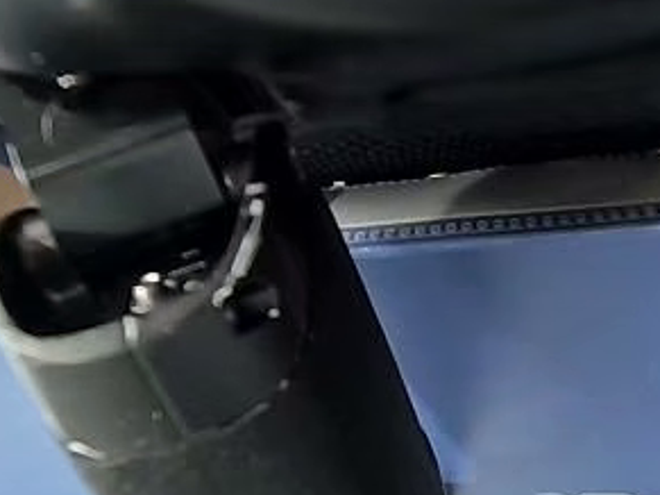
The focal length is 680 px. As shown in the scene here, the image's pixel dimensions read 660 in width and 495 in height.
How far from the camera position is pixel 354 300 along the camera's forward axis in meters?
0.065

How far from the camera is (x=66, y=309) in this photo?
0.198ft

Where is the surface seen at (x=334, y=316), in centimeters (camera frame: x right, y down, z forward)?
(0.0, 0.6, 6.1)

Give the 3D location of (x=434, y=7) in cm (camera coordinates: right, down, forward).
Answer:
(0.7, -1.7, 5.1)

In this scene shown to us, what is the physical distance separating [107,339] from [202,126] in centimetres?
1.8

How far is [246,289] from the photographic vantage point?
5.5 centimetres

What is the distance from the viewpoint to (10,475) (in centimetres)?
11.2

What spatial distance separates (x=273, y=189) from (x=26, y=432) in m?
0.073

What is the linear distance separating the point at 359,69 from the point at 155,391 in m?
0.030

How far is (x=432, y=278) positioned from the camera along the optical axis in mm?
95

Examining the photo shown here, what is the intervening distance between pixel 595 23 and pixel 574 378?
0.202 ft

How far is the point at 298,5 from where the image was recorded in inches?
1.98

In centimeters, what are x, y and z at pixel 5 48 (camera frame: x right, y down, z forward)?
(-2.4, -1.4, 5.7)

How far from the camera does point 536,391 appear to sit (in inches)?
4.02

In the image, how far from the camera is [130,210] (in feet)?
0.189

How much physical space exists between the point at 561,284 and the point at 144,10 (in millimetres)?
65

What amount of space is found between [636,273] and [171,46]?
0.069 metres

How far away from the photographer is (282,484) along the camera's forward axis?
0.197 feet
